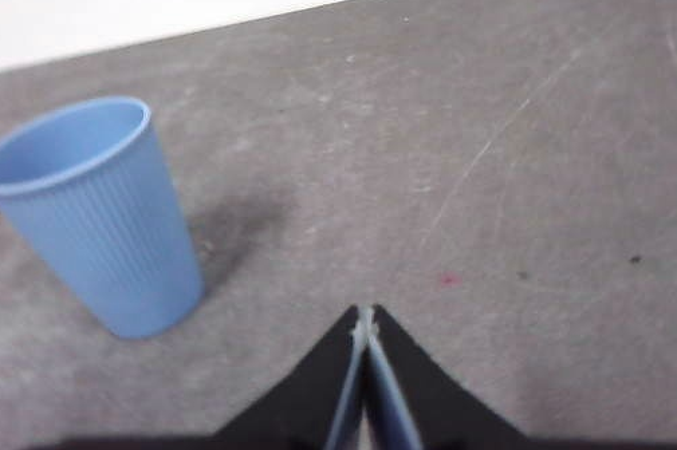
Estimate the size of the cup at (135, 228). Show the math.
True span ≈ 12.5 cm
Edge pixels: (38, 118), (198, 300)
Span in pixels = √((198 − 38)² + (300 − 118)²) = 242 px
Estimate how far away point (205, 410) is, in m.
0.275
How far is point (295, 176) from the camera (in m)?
0.426
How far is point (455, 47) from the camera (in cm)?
54.6
